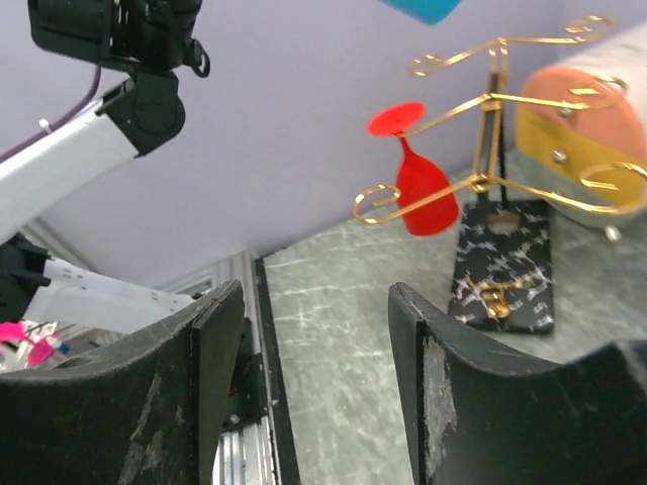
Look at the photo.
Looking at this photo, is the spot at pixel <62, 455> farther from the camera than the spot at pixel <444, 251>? no
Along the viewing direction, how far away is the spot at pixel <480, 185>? 37.1 centimetres
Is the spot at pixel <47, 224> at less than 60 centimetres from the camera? no
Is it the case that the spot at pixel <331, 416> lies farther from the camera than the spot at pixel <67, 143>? yes
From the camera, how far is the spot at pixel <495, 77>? 49.3 centimetres
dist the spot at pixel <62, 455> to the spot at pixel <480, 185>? 37.2 centimetres
